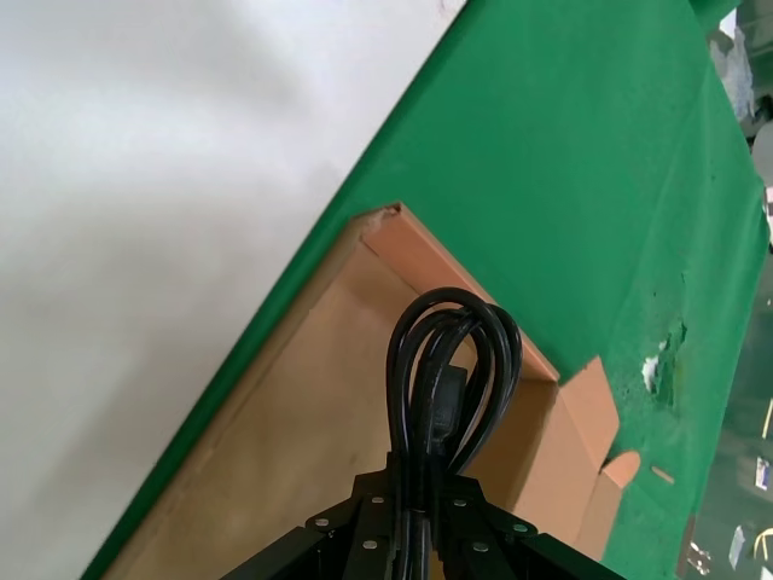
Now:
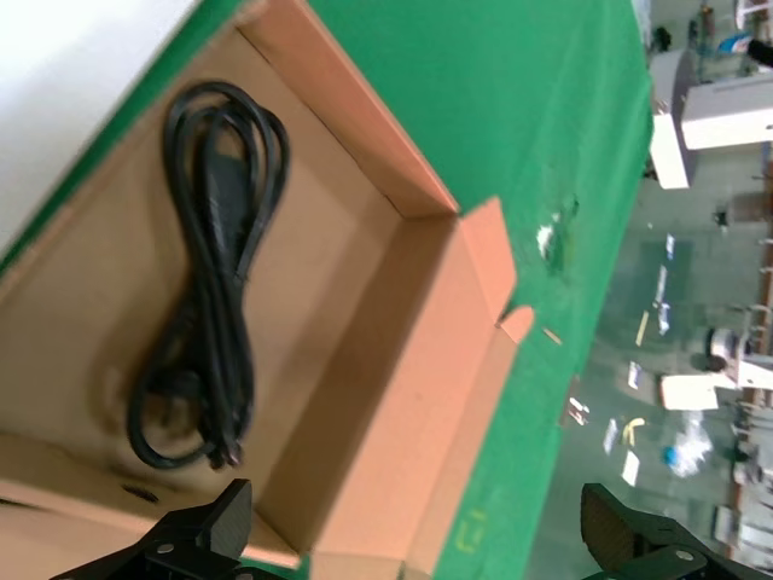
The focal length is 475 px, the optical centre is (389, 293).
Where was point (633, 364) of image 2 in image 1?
[760, 460]
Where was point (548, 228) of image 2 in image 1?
[654, 359]
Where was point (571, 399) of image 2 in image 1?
[690, 543]
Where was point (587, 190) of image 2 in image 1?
[696, 312]
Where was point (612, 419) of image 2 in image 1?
[738, 527]
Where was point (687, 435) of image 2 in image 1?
out of view
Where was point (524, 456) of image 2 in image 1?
out of view
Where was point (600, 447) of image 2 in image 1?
[726, 561]
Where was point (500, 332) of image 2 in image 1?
[603, 478]
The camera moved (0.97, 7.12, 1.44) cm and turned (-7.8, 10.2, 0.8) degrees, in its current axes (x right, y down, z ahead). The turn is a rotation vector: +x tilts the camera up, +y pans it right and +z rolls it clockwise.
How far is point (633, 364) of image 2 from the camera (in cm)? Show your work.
Match in image 1: (760, 460)
Lens distortion: small
Corrected for the turn = (760, 460) rotated by (7.8, -10.2, -0.8) degrees = (631, 373)
Disparity in y = 373 - 364 = 9 px, too small to triangulate
Depth by eye ~ 316.4 cm
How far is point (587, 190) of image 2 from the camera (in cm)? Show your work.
Match in image 1: (696, 312)
Lens distortion: small
Corrected for the turn = (696, 312) rotated by (7.8, -10.2, -0.8) degrees = (588, 245)
Disparity in y = 245 - 190 = 55 px
Pixels from centre = 245 - 293 = -48 px
Depth = (focal length * move down - pixels from centre * move ahead) / disparity = (475 * 7.12 - (-48) * 1.44) / 55 = (3382 - (-69.12)) / 55 = 3451.12 / 55 = 62.7 cm
